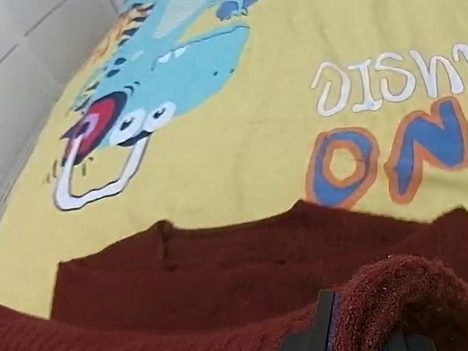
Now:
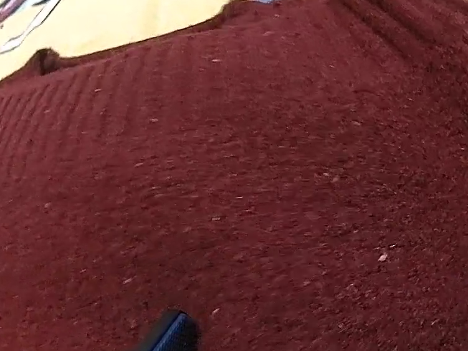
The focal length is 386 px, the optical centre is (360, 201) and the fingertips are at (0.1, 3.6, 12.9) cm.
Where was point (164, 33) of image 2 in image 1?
[255, 219]
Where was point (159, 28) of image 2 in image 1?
[248, 210]
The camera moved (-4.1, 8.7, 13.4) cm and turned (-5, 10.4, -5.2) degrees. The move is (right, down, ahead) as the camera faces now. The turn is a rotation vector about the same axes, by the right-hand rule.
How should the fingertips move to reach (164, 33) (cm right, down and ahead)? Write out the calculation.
Same point in image 1: (255, 219)
Lens distortion: too large to triangulate
Depth by eye ≈ 22.3 cm
Right of the camera ≈ -13.5 cm
Down from the camera ≈ -11.6 cm
Offset = (right, down, depth) - fingertips = (-13.5, -11.6, 22.3) - (0.1, 3.6, 12.9) = (-13.6, -15.2, 9.4) cm
Between the fingers? no
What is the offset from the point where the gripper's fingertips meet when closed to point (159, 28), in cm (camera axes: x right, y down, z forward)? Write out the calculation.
Same point in image 1: (248, 210)
Lens distortion: too large to triangulate
Depth by eye ≈ 22.8 cm
Right of the camera ≈ -14.3 cm
Down from the camera ≈ -12.4 cm
Offset = (right, down, depth) - fingertips = (-14.3, -12.4, 22.8) - (0.1, 3.6, 12.9) = (-14.4, -16.0, 9.9) cm
Between the fingers? no
